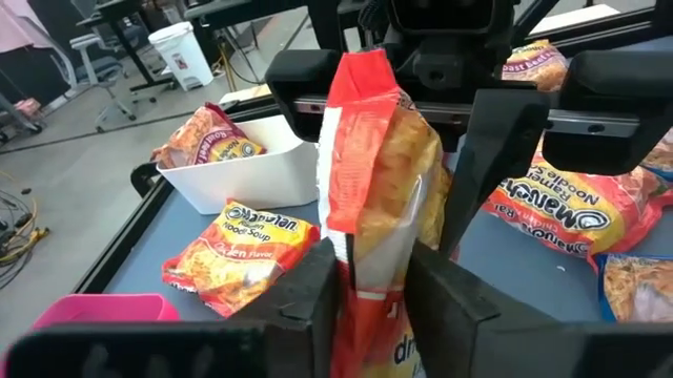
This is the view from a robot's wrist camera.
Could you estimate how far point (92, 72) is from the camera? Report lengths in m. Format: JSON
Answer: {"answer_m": 3.25}
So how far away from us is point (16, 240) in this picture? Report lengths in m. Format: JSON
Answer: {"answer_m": 2.22}
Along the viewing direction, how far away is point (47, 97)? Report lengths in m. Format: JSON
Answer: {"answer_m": 4.02}
